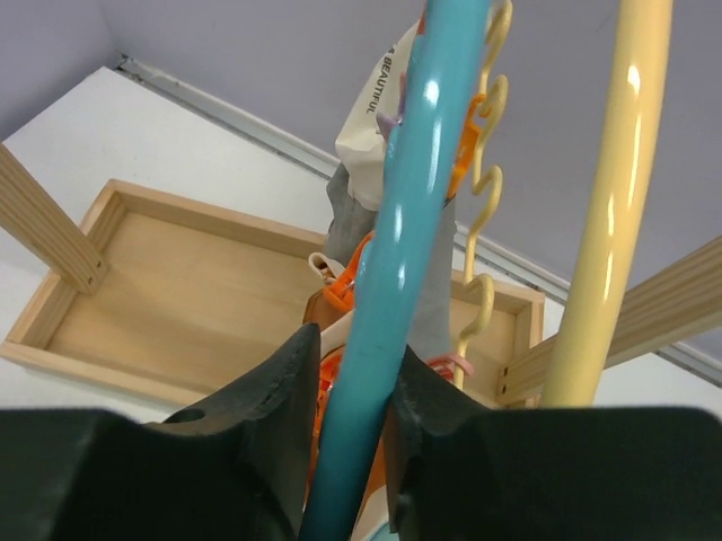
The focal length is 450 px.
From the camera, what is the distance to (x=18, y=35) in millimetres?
594

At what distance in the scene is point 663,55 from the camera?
96 millimetres

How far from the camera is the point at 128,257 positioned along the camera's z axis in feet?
1.850

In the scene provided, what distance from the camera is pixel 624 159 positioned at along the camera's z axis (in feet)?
0.314

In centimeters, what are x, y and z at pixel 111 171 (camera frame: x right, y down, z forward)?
(-35.6, -14.4, 62.3)

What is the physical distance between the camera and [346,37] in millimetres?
519

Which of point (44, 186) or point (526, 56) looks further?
point (44, 186)

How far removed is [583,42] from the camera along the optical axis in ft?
1.287

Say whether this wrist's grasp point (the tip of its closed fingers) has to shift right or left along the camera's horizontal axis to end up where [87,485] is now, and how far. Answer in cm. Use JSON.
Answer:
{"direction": "left", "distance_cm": 1.6}

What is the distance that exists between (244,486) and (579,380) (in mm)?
78

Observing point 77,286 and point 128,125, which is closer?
point 77,286

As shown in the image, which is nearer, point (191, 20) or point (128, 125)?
point (191, 20)

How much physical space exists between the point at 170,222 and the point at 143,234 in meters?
0.037

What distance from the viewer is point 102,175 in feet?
2.026

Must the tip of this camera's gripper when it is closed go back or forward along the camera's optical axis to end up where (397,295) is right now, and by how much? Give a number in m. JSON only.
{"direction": "back", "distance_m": 0.062}

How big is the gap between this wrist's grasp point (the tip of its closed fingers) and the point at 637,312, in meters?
0.259

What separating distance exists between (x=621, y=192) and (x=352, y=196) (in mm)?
280

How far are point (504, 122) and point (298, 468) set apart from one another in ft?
1.566

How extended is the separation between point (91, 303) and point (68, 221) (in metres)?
0.121

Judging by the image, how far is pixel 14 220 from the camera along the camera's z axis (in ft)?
1.258

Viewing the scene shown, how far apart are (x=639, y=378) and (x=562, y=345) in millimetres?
590

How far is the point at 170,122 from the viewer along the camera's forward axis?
679 millimetres

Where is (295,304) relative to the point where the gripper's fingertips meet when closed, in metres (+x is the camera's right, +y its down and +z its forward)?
(-0.081, 0.020, 0.417)

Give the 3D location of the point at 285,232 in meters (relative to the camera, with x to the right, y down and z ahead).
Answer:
(-0.097, -0.051, 0.559)

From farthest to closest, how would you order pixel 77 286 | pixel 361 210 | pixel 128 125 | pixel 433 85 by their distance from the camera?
pixel 128 125
pixel 77 286
pixel 361 210
pixel 433 85

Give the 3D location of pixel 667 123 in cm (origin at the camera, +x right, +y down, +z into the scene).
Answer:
(28.3, -14.0, 41.0)

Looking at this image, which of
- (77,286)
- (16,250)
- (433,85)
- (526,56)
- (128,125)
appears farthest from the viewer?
(128,125)
